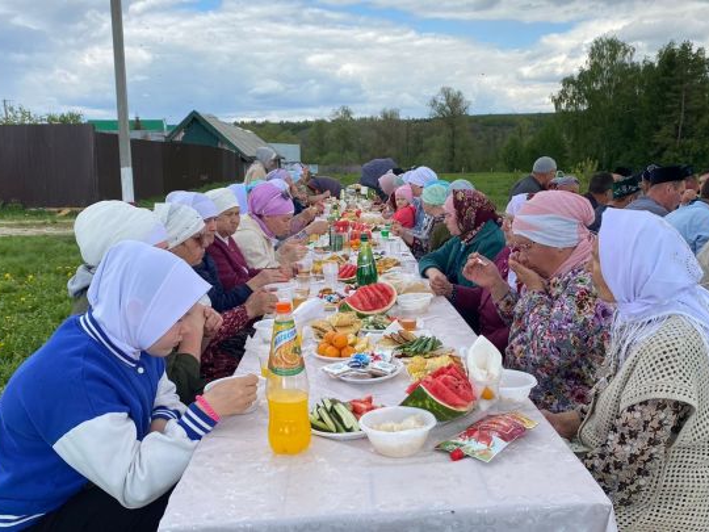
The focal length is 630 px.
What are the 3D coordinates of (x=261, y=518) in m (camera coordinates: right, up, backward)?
(-0.22, -0.59, -1.49)

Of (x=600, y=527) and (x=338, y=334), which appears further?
(x=338, y=334)

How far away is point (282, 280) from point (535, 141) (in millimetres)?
58077

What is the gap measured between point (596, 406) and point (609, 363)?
180 millimetres

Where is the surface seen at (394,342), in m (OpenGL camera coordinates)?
(0.18, -0.34, -2.82)

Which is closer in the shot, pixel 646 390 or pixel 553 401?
pixel 646 390

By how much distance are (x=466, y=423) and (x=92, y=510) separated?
1.20 m

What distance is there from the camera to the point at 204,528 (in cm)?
148

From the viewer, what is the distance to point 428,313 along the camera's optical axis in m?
3.48

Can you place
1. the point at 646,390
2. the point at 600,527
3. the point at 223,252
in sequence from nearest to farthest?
the point at 600,527 < the point at 646,390 < the point at 223,252

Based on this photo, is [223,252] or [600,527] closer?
[600,527]

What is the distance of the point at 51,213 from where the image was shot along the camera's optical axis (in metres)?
16.2

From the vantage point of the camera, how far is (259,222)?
552 centimetres

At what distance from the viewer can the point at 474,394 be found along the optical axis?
2008mm

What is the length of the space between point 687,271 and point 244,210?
450 centimetres

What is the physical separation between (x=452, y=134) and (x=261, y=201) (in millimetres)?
57906

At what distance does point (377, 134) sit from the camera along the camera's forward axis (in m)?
66.0

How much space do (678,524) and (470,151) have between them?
200 feet

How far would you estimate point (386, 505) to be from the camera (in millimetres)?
1516

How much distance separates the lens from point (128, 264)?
192 centimetres

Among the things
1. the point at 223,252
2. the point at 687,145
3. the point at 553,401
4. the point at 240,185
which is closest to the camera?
the point at 553,401

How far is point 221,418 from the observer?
6.80 feet

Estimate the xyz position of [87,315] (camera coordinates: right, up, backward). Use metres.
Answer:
(-0.82, -0.15, -1.96)
